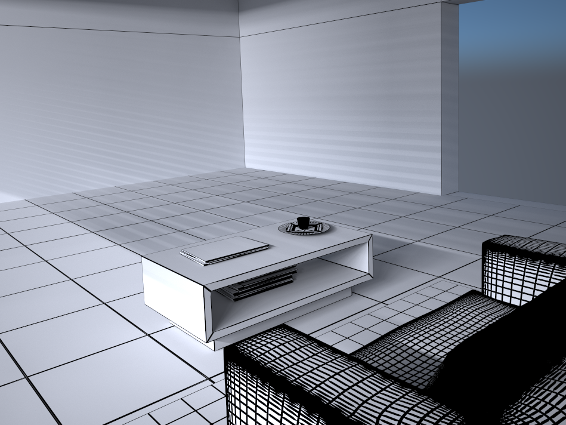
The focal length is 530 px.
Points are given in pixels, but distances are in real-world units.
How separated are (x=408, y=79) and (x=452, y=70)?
524mm

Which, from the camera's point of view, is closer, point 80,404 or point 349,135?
point 80,404

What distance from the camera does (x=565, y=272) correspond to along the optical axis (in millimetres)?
2175

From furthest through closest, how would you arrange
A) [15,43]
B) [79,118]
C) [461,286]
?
[79,118] > [15,43] > [461,286]

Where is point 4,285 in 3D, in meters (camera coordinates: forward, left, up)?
(3.76, 1.93, -0.50)

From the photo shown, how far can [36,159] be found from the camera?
6895 mm

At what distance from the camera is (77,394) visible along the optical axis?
239 centimetres

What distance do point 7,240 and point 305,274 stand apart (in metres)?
3.14

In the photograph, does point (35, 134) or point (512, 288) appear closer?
point (512, 288)

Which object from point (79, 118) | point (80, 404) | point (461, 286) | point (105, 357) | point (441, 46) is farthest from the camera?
point (79, 118)

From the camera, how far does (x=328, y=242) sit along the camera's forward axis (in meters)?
3.11

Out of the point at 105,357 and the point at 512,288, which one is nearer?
the point at 512,288

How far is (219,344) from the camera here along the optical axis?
273cm

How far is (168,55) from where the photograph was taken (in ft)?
25.7

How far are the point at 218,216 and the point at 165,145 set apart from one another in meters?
2.94

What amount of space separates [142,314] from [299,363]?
1950 millimetres

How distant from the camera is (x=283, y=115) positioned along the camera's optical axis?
8.08 meters

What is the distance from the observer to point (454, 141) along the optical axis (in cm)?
620

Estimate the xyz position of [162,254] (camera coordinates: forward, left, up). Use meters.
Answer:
(2.99, 0.67, -0.23)

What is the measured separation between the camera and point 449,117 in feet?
19.9

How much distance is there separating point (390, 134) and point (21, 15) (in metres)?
4.93

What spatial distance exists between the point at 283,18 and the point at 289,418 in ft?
23.6

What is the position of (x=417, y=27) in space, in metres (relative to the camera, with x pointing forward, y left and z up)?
(5.97, -1.59, 2.16)
